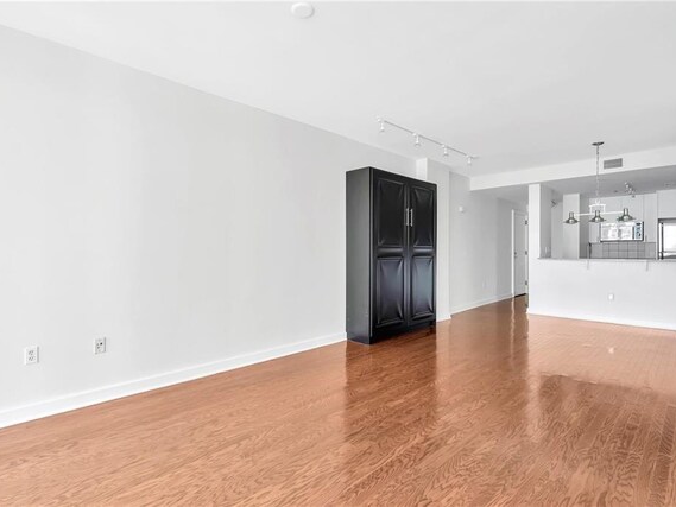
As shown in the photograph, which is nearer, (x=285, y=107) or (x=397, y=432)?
(x=397, y=432)

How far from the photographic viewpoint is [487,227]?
315 inches

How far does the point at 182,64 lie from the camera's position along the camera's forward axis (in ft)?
9.61

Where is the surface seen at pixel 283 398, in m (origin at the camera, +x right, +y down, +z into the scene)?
(-0.42, 1.12, 2.93)

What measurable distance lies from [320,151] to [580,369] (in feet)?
11.4

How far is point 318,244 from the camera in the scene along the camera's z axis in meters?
4.46

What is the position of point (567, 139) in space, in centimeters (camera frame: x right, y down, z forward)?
(288, -143, 485)

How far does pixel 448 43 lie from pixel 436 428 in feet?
8.39

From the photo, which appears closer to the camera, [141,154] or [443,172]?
[141,154]

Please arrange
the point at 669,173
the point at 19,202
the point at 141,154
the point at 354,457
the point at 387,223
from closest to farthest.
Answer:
the point at 354,457, the point at 19,202, the point at 141,154, the point at 387,223, the point at 669,173

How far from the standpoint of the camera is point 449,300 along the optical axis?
21.9 ft

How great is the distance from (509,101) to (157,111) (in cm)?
316

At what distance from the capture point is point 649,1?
7.27 ft

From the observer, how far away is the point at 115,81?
290cm

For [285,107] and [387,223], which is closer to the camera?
[285,107]

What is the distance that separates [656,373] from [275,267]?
3.70 m

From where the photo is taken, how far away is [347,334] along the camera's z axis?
15.8 feet

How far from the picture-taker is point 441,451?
2.16 m

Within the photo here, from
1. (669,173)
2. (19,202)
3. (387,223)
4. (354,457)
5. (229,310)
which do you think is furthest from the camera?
(669,173)

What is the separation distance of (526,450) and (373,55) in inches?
108

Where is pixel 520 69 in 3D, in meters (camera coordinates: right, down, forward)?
(1.42, -1.43, 3.00)

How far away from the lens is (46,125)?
8.47ft

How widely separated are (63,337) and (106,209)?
97cm
